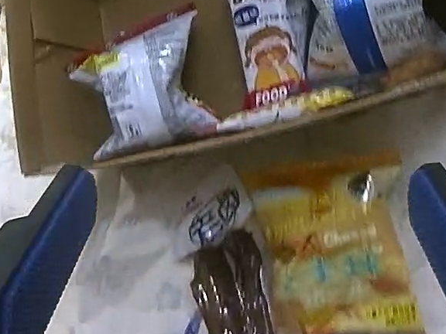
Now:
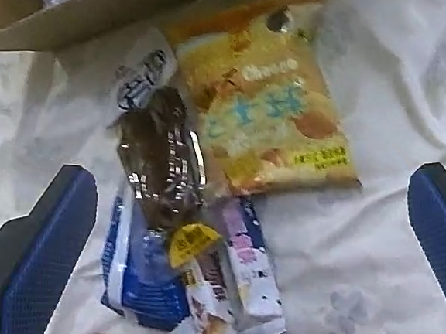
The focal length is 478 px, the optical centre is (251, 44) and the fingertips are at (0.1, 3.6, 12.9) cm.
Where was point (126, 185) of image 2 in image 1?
[200, 319]
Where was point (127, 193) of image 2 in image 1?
[200, 327]
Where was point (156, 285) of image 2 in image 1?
out of view
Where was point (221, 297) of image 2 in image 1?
out of view
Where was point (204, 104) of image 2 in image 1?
[281, 257]
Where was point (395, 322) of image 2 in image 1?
out of view
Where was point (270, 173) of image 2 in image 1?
[342, 324]
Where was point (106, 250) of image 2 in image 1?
out of view
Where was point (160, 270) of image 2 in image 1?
out of view
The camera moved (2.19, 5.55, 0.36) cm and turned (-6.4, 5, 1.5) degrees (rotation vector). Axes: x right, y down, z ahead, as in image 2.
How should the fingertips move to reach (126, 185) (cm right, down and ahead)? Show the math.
Match in image 1: (200, 319)
Lens distortion: too large to triangulate
Depth by eye ≈ 26.1 cm
Right of the camera ≈ -7.2 cm
Down from the camera ≈ 8.1 cm
From the fingertips = (right, down, depth) - fingertips = (-7.2, 8.1, 26.1) - (0.1, 3.6, 12.9) = (-7.3, 4.5, 13.2) cm
Is that point where the fingertips would close? no
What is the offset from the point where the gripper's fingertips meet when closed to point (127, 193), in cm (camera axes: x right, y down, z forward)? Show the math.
Match in image 1: (200, 327)
Lens distortion: too large to triangulate
Depth by eye ≈ 25.0 cm
Right of the camera ≈ -6.9 cm
Down from the camera ≈ 8.3 cm
From the fingertips = (right, down, depth) - fingertips = (-6.9, 8.3, 25.0) - (0.1, 3.6, 12.9) = (-7.0, 4.7, 12.1) cm
Is that point where the fingertips would close? no
